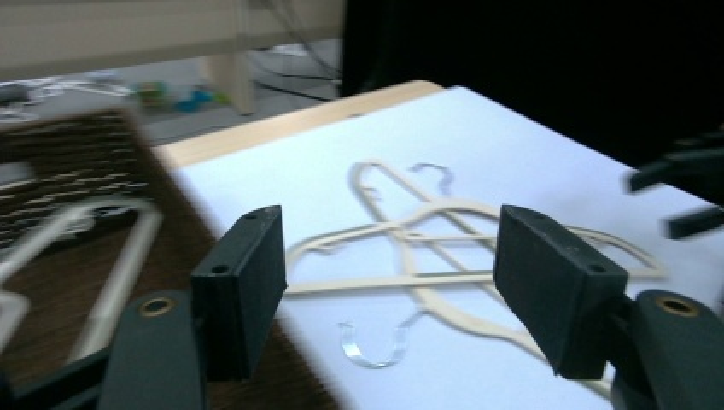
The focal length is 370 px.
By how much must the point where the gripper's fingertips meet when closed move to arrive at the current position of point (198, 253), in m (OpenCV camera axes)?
(-0.129, 0.028, 0.156)

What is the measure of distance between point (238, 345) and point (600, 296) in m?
0.070

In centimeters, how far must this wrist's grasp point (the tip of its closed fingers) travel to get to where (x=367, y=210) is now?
32.1

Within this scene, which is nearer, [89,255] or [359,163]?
[89,255]

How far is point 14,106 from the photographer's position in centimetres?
176.0

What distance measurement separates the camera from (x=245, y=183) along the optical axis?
0.449 meters

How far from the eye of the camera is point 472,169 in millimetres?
528

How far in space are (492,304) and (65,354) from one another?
1.152 ft

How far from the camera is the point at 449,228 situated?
16.85 inches

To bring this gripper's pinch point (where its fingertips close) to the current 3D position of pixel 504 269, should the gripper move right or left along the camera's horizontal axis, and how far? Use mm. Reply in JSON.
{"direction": "right", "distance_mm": 29}

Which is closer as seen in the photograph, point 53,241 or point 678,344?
point 678,344

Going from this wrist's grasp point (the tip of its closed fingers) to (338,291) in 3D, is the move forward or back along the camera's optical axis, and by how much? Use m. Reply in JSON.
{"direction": "forward", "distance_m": 0.231}

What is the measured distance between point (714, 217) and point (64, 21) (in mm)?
1806

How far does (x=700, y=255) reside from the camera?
43.9cm

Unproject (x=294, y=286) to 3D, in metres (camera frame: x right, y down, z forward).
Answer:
(-0.063, 0.075, 0.342)

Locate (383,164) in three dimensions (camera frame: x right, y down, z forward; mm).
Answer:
(29, -55, 510)

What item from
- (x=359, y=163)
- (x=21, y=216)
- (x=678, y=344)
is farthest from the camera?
(x=359, y=163)

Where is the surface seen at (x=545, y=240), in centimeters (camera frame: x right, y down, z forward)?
(4.0, 0.8, 8.1)

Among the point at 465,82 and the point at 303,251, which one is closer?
the point at 303,251

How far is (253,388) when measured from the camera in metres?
0.264

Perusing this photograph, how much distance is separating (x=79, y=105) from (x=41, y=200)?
1947 millimetres

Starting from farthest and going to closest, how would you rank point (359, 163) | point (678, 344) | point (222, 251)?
point (359, 163), point (222, 251), point (678, 344)

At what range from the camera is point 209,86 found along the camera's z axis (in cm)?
208.7

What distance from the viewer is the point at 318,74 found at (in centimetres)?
231.7

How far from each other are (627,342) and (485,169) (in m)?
0.490

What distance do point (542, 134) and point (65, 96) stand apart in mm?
2263

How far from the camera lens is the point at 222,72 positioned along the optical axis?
1.910 m
